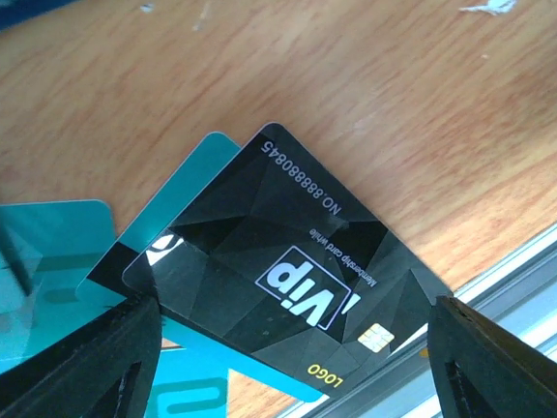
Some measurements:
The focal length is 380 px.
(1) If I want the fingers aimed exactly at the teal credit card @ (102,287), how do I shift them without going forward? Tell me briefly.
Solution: Roughly 4.7 cm left and 0.9 cm up.
